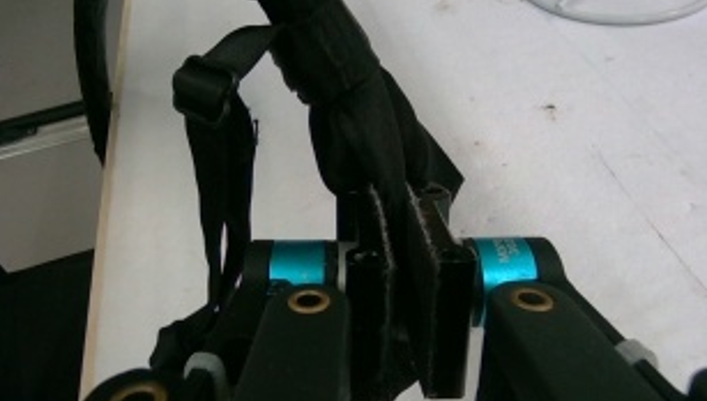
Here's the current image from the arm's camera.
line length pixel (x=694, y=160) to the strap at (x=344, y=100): 23.3 cm
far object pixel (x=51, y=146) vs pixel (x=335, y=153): pixel (x=51, y=146)
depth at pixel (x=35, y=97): 156.7 cm
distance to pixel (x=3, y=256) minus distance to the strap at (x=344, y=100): 105.8 cm
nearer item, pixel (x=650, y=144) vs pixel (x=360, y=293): pixel (x=360, y=293)
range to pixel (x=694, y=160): 25.3 cm
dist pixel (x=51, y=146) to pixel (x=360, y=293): 157.0 cm
